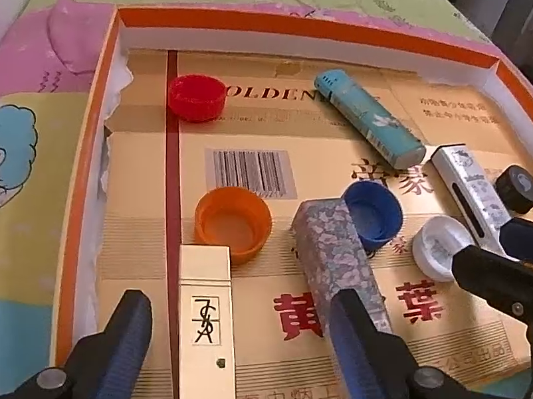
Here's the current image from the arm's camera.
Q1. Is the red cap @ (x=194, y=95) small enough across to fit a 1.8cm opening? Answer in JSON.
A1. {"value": false}

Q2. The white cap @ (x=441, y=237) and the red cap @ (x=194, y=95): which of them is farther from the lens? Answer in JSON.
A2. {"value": "red cap"}

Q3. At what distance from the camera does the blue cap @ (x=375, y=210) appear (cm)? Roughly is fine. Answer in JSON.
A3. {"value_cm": 18}

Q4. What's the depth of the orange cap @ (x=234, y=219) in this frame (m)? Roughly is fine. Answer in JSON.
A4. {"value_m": 0.16}

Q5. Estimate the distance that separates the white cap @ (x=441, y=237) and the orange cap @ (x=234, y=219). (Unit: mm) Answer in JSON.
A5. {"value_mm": 95}

